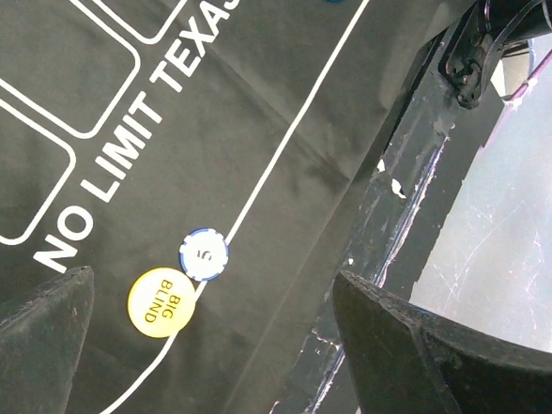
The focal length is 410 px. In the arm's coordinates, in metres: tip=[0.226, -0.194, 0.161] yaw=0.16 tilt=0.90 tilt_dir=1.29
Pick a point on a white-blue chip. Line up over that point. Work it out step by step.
White-blue chip: at (204, 246)
Spot straight below the gripper: (113, 238)
Offset right in the image ~ 0.068 m
Offset up in the image ~ -0.009 m
Image right, in the arm's axes = (cos(yaw), sin(yaw)) = (cos(0.16), sin(0.16)) = (0.987, 0.159)
Image up, in the arm's axes = (-sin(yaw), cos(yaw)) = (-0.159, 0.987)
Move = offset right * image right + offset up * image up = 0.068 * (0.987, 0.159) + (-0.009) * (-0.159, 0.987) = (0.069, 0.002) m
Target = tip + move = (0.226, -0.194) + (0.069, 0.002) = (0.295, -0.192) m
Distance to move = sqrt(0.069**2 + 0.002**2) = 0.069 m
Lined up to begin with (within 0.02 m)? 0.069 >= 0.02, so no
